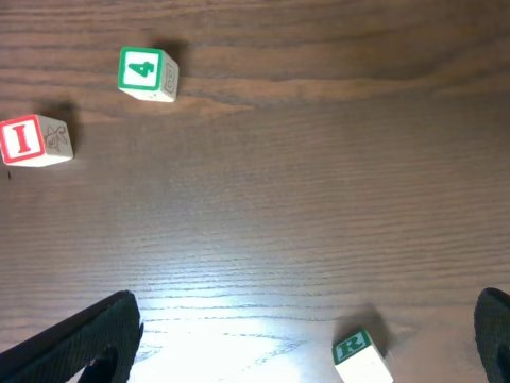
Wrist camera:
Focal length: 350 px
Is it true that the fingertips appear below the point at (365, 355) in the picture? no
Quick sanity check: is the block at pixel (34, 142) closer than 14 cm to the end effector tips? no
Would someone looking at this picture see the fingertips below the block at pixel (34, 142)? yes
